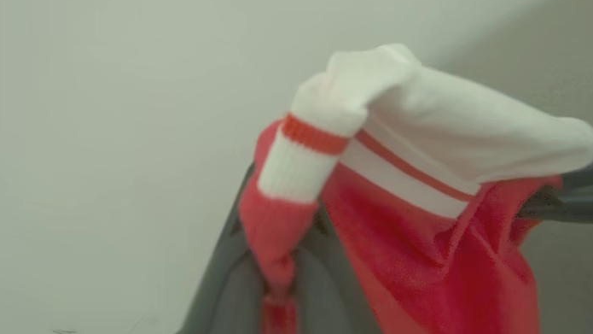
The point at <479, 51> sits 0.86 metres from the camera.
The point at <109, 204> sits 0.50 metres from the camera.
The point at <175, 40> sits 0.46 metres from the camera.
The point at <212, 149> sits 0.56 metres from the camera.
